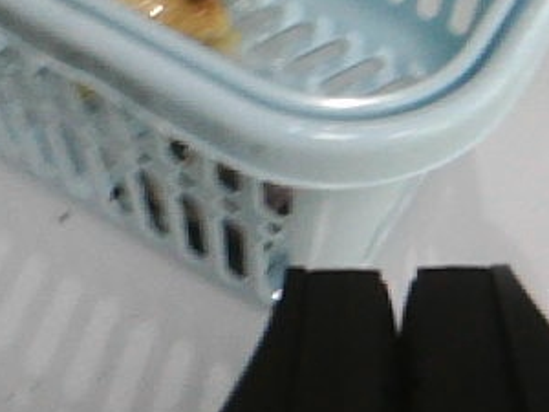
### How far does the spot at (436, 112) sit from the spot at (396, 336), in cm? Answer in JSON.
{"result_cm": 13.6}

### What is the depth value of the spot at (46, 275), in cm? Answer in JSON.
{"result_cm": 41.4}

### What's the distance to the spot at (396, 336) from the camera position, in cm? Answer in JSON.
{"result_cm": 10.3}

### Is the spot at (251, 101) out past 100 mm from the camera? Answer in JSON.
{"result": true}

